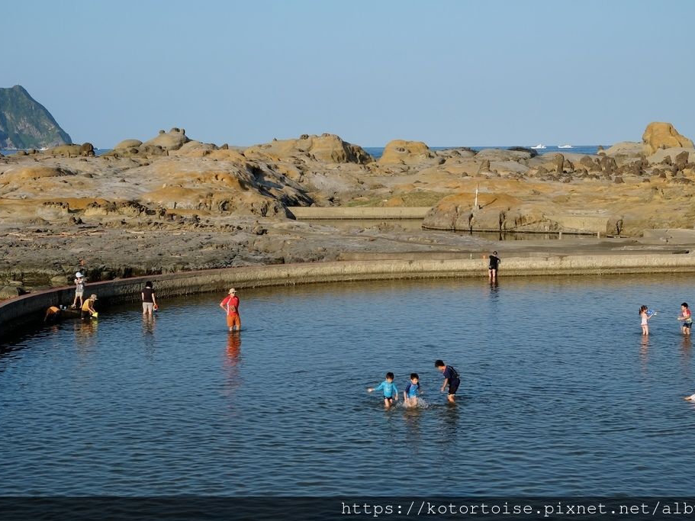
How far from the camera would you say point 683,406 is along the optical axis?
28.6 metres

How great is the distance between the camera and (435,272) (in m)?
57.6

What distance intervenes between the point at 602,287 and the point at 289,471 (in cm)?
3547

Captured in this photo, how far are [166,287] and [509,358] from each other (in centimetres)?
2074

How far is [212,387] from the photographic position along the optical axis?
31.0 metres

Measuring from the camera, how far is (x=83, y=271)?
5046 centimetres

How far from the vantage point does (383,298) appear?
1997 inches

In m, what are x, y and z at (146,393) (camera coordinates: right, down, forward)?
(-6.23, 4.12, 30.12)

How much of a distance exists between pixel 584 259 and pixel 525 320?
17.1 metres

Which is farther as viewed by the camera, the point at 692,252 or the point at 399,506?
the point at 692,252

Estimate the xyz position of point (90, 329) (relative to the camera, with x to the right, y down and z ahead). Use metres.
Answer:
(-10.91, 2.91, 41.10)

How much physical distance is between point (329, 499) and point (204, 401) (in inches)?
360

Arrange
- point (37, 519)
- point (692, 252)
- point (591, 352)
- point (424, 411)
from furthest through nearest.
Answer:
point (692, 252), point (591, 352), point (424, 411), point (37, 519)

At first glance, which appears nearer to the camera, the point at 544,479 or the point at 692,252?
the point at 544,479

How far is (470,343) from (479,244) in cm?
3544

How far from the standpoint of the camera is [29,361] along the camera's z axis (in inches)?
1362

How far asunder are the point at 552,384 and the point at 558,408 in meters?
2.94

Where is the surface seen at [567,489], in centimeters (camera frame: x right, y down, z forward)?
(487, 508, 2164)

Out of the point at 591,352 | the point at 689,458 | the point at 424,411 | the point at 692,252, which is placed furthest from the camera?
the point at 692,252

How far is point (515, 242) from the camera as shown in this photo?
73.8 m

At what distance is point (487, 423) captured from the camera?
2675 cm

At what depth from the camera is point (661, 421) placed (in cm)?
2702

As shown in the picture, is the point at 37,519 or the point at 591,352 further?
the point at 591,352
